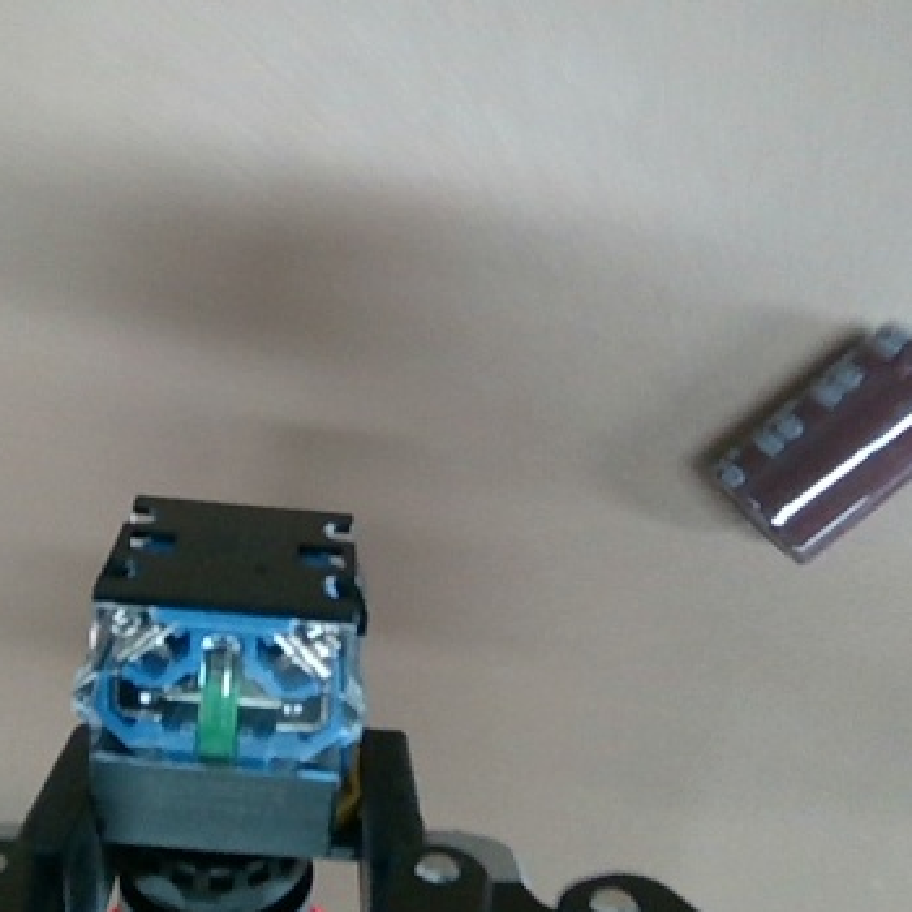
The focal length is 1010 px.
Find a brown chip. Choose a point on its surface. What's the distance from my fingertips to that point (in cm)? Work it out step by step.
Where the fingertips would meet: pixel (245, 788), depth ≈ 16.4 cm
Brown chip: pixel (845, 439), depth ≈ 21.9 cm
Forward = object depth - fingertip depth = 21.9 - 16.4 = 5.5 cm
Right of the fingertips ≈ 12.7 cm
Down from the fingertips ≈ -5.6 cm
Straight-line distance = √(forward² + right² + down²) = √(5.5² + 12.7² + (-5.6)²) = 14.9 cm
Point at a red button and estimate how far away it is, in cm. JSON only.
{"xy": [222, 691], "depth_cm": 13.2}
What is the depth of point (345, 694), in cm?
13.6
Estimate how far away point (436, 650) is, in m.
0.26
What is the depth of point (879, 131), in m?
0.22
